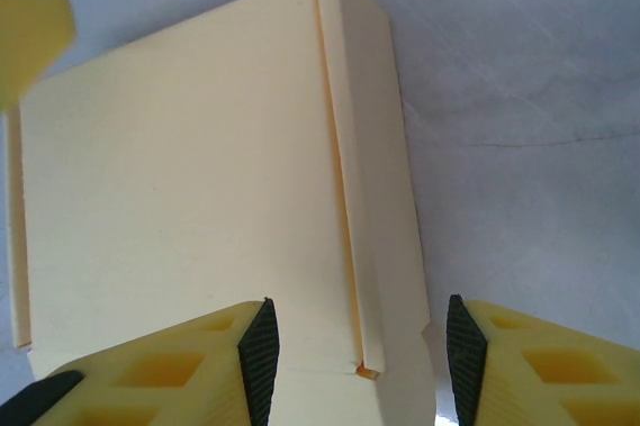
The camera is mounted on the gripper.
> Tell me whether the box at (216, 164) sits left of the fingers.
yes
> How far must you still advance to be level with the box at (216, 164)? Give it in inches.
approximately 1.7 inches
